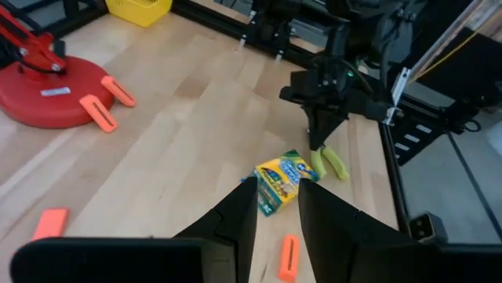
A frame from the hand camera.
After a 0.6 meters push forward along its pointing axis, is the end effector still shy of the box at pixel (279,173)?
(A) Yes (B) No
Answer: B
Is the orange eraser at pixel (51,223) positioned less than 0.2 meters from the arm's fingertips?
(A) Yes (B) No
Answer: B
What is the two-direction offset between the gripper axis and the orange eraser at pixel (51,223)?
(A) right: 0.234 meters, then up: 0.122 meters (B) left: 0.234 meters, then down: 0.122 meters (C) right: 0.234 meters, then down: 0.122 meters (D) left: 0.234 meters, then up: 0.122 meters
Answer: B
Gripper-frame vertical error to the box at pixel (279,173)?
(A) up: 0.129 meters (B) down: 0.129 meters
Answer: B
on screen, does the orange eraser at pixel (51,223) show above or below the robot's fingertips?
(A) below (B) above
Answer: A
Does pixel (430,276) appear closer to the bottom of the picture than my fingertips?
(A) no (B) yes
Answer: B
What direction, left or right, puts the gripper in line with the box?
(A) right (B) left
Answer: A
